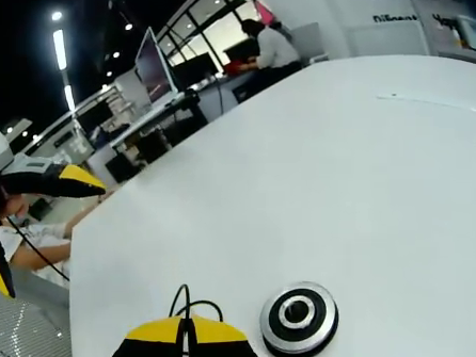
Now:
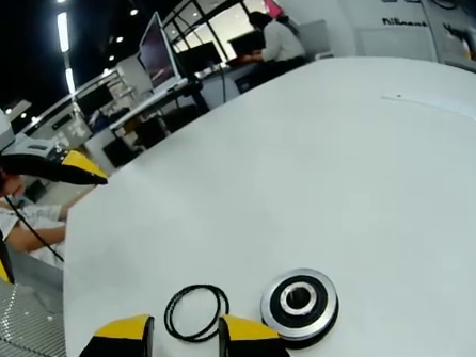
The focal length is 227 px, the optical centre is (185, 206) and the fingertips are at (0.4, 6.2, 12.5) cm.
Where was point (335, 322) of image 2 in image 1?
[334, 334]
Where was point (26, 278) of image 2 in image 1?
[31, 296]
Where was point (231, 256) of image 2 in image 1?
[231, 270]
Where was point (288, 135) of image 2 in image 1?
[284, 144]
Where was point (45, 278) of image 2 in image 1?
[51, 296]
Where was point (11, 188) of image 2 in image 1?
[13, 207]
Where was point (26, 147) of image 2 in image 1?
[25, 165]
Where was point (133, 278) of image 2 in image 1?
[138, 294]
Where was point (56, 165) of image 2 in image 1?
[54, 180]
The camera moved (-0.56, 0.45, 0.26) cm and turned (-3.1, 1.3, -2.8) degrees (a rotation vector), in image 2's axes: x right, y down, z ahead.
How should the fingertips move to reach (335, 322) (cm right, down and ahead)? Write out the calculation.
In image 1: (334, 334)
Lens distortion: significant, but it mostly cancels in the depth
With the camera's turn undone = (334, 334) rotated by (3.1, -1.3, 2.8) degrees = (317, 323)
Parallax in x = 317 - 335 = -18 px
Pixels from centre = 317 - 185 = 132 px
Depth = (focal length * move right - pixels from centre * move ahead) / parallax = (227 * (-0.56) - 132 * 0.26) / (-18) = (-127.12 - 34.32) / (-18) = -161.44 / (-18) = 9.0 cm
Right of the camera ~ 8.1 cm
Down from the camera ~ 6.2 cm
Offset = (right, down, depth) - fingertips = (8.1, 6.2, 9.0) - (0.4, 6.2, 12.5) = (7.7, 0.0, -3.5) cm
If I closed now, would that point be between the fingertips? no
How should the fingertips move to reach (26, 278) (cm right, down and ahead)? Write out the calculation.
In image 1: (31, 296)
Lens distortion: too large to triangulate
Depth ~ 23.3 cm
Right of the camera ~ -20.9 cm
Down from the camera ~ 9.5 cm
Offset = (right, down, depth) - fingertips = (-20.9, 9.5, 23.3) - (0.4, 6.2, 12.5) = (-21.3, 3.3, 10.8) cm
If I closed now, would that point be between the fingertips? no
